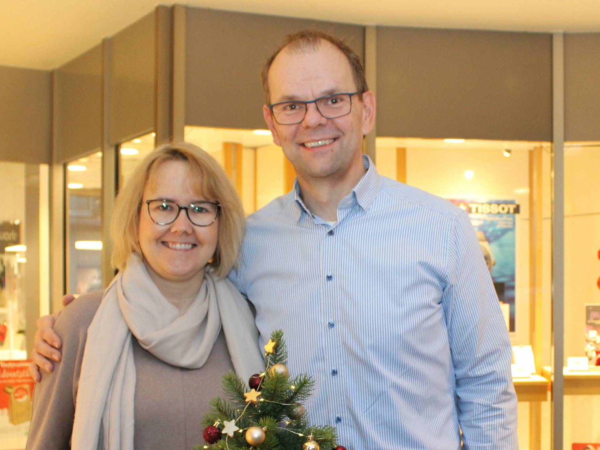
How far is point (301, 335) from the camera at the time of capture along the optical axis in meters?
2.10

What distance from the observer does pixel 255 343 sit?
2.24 meters

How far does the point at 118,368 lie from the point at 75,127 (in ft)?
12.7

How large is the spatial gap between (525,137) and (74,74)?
3450mm

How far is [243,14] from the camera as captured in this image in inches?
178

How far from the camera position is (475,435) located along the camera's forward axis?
2.13 metres

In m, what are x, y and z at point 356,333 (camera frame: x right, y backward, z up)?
(0.17, -2.05, -0.32)

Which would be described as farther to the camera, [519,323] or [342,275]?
[519,323]

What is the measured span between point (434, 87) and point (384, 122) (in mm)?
419

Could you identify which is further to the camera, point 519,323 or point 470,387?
point 519,323

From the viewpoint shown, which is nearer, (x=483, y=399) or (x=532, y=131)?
(x=483, y=399)

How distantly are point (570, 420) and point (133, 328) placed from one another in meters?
3.85

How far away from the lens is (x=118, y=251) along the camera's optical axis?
230cm

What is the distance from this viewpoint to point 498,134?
4914 mm

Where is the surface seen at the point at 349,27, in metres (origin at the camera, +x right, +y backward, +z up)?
(0.34, -4.78, 1.34)

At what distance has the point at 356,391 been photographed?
204 centimetres

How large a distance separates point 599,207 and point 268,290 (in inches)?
139

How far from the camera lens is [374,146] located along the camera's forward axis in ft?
15.8

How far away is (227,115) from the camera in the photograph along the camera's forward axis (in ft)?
14.7

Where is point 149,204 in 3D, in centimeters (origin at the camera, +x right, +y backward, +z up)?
(-47, -220, 6)

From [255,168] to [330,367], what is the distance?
104 inches
